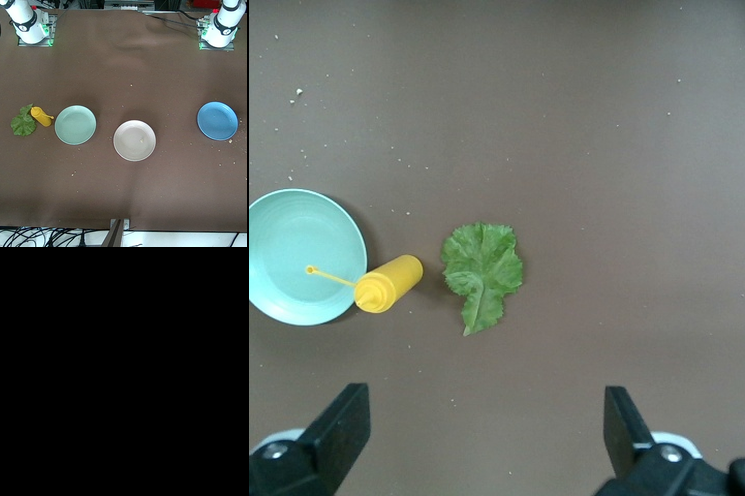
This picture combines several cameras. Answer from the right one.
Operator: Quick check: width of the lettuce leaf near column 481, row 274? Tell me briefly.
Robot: The lettuce leaf near column 481, row 274 has a width of 111 mm.
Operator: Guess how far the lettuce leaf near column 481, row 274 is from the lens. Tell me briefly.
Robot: In camera coordinates, the lettuce leaf near column 481, row 274 has a depth of 577 mm.
